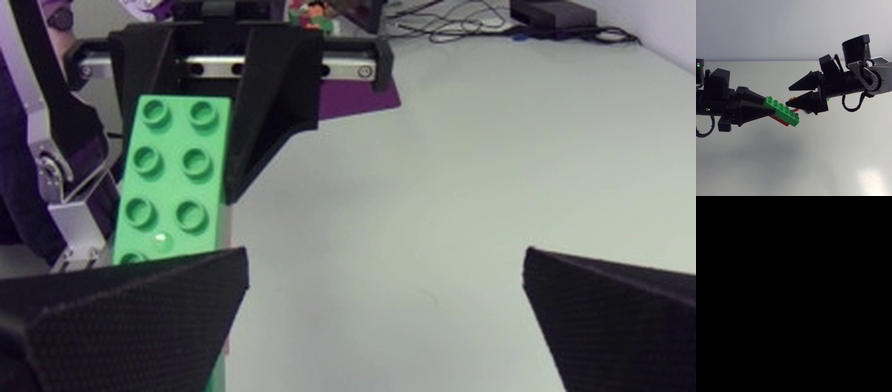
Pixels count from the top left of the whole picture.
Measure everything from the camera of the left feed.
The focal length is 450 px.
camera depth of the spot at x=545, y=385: 27 centimeters.
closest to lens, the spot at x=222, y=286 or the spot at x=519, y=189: The spot at x=222, y=286.
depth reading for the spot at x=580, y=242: 37 centimeters.
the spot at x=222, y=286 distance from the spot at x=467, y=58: 83 centimeters.
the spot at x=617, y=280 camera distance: 7 centimeters.
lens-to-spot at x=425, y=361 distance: 31 centimeters.
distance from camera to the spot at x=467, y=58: 83 centimeters.
